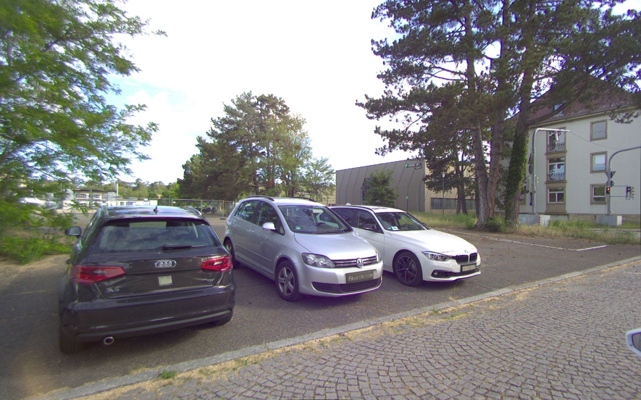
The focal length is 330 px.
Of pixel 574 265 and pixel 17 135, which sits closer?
pixel 17 135

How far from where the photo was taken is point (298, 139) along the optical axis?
44049mm

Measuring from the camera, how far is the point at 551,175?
40.9 m

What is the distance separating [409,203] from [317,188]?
21.8m

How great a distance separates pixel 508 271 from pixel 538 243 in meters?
6.15

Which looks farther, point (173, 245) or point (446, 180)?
point (446, 180)

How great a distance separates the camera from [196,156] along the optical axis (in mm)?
74024

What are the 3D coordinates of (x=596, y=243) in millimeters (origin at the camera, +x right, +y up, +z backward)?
(10843, -1558, -13057)

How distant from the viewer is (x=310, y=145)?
4418cm

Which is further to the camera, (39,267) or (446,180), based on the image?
(446,180)

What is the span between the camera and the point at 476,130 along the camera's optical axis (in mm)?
19178

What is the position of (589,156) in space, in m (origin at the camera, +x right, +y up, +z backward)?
(30.62, 5.05, -37.73)

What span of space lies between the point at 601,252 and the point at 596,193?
37367mm

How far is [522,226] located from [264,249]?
16886 millimetres

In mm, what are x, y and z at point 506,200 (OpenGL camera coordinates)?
(10562, 81, -18877)

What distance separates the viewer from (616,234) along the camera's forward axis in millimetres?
13905

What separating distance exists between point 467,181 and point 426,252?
37577 millimetres

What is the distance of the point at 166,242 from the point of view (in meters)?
3.48

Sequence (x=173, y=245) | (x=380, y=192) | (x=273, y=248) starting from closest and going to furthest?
(x=173, y=245), (x=273, y=248), (x=380, y=192)

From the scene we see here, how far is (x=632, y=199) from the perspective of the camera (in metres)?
34.4

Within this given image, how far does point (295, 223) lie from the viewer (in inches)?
276

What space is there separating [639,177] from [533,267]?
37962 millimetres

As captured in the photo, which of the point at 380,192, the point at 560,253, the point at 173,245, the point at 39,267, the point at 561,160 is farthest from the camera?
the point at 380,192
